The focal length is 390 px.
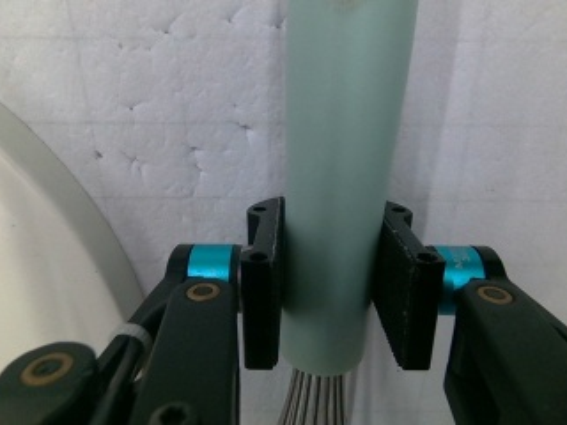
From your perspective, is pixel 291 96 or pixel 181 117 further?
pixel 181 117

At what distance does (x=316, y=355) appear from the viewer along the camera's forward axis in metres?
0.08

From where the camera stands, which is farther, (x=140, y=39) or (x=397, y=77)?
(x=140, y=39)

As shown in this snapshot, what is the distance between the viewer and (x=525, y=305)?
0.06 meters

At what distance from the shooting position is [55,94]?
0.09 m

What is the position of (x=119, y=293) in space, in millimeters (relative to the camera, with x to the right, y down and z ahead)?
(-45, 22, 106)

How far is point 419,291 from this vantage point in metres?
0.07

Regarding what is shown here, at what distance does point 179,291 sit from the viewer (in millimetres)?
68

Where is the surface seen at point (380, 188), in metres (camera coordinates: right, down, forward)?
(0.018, -0.005, 0.073)

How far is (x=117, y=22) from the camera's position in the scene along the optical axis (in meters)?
0.09

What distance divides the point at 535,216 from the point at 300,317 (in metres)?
0.07

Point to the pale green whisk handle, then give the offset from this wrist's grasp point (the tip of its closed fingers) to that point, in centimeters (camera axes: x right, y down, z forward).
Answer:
(339, 177), offset (-0.1, -1.4, -4.5)

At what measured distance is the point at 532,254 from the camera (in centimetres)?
11.0

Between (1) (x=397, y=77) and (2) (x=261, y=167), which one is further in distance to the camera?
(2) (x=261, y=167)

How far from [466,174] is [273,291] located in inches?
2.54

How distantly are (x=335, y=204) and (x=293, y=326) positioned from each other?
0.096ft

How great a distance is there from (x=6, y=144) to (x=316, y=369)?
0.09 m

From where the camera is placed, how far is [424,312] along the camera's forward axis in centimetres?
7.0
